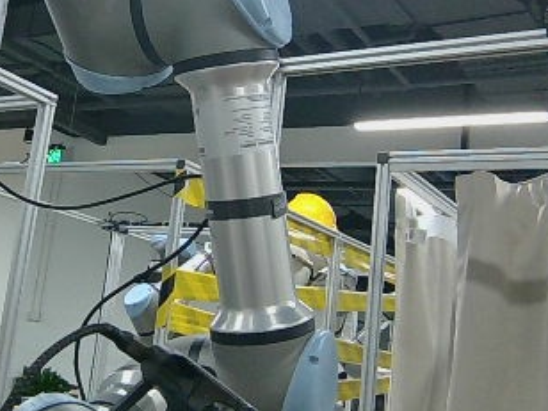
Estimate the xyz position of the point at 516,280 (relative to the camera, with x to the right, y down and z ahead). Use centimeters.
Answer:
(55.4, 17.0, 200.2)

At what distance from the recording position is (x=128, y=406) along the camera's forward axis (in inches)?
20.46

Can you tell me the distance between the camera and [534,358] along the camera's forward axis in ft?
6.385

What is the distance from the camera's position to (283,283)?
2.798 feet

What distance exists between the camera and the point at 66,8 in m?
0.866

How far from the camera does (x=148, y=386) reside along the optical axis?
1.724 feet

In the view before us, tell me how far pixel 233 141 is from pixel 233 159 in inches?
0.72

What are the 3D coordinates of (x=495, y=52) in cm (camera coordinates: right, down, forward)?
(37.7, -26.5, 146.9)

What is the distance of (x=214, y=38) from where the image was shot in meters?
0.831

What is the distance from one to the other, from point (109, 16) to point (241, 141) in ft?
0.644

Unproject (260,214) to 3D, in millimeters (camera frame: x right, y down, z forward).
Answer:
(-14, 9, 847)

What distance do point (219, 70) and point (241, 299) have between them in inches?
9.24

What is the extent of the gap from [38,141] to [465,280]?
42.06 inches

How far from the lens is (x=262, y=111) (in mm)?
863

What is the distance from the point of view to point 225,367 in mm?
835

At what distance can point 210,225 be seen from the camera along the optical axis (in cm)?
87.3
